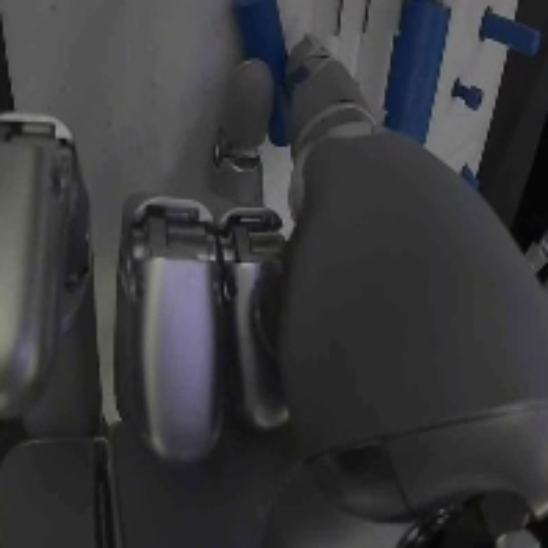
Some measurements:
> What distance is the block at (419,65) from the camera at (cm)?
roughly 15.4 cm
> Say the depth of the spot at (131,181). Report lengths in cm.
roughly 12.3 cm
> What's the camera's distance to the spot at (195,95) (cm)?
roughly 12.3 cm
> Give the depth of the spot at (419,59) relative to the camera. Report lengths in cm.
roughly 15.3 cm
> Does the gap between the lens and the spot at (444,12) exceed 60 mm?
yes
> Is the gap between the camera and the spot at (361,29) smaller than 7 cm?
no
